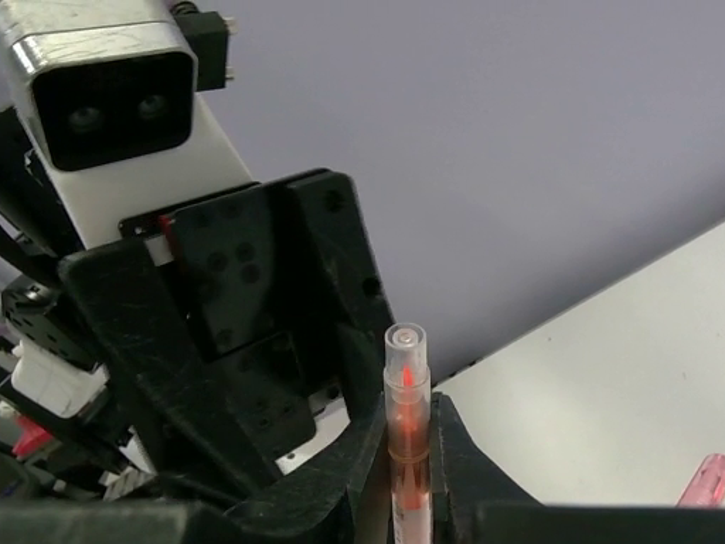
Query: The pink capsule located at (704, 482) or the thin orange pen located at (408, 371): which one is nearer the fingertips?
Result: thin orange pen
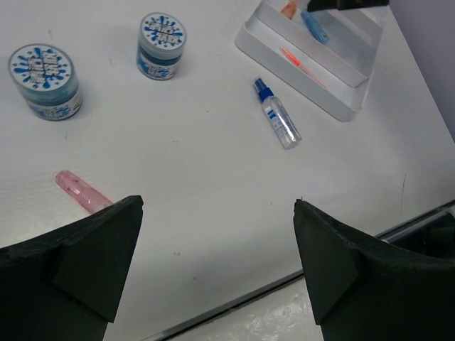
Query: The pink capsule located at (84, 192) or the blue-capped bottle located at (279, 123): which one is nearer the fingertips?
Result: pink capsule
